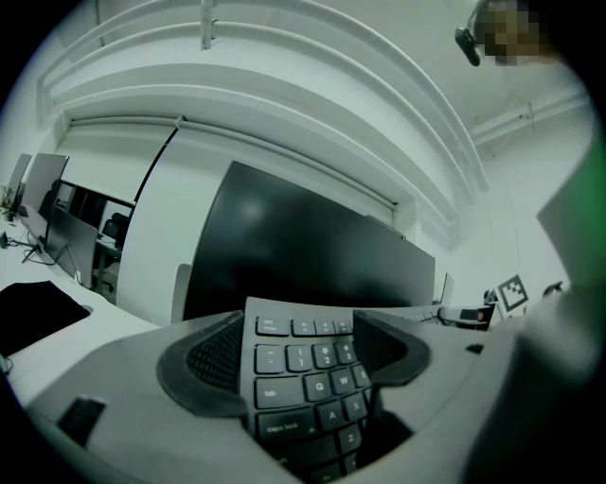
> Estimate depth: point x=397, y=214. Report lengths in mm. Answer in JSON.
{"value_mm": 1114}
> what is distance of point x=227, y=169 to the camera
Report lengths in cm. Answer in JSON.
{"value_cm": 14}
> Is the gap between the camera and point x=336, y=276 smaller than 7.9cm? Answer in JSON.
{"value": false}
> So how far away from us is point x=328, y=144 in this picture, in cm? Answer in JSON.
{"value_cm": 75}
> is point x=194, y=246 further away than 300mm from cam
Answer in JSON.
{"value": true}
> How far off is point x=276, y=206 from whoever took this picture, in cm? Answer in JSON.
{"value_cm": 16}
